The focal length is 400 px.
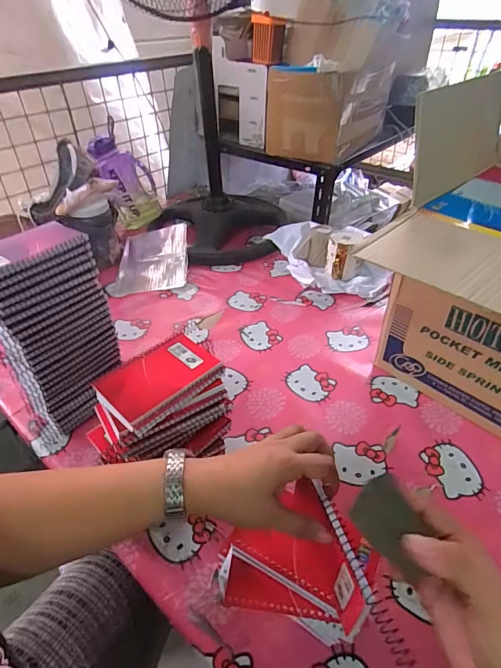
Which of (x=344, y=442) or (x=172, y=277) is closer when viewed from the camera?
(x=344, y=442)

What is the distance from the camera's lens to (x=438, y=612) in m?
0.30

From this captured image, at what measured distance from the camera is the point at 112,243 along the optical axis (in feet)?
3.37

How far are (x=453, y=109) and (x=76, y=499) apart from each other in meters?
0.71

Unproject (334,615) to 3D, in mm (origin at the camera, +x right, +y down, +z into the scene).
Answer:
(75, 253, 363)

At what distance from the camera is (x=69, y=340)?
56.0 centimetres

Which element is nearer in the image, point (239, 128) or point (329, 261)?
point (329, 261)

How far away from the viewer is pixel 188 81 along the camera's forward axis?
120.7cm

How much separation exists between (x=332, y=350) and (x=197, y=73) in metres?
0.97

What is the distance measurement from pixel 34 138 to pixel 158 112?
450 mm

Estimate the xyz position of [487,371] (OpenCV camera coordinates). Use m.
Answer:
(0.335, 0.054, 0.572)

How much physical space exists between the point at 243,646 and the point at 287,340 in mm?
491

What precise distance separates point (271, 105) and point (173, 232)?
0.43m

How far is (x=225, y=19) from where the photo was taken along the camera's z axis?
1147 mm

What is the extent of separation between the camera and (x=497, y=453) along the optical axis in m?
0.59

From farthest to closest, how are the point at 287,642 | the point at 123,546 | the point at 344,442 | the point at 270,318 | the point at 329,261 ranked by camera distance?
the point at 329,261
the point at 270,318
the point at 344,442
the point at 123,546
the point at 287,642

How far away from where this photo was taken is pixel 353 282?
925 millimetres

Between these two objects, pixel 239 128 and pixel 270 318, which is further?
pixel 239 128

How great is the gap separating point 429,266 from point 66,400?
523 millimetres

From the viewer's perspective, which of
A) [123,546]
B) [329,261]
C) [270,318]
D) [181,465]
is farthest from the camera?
[329,261]

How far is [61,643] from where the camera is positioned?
442 mm

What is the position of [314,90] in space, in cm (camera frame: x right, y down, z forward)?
(15.6, -59.2, 98.1)

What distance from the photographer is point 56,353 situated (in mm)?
553
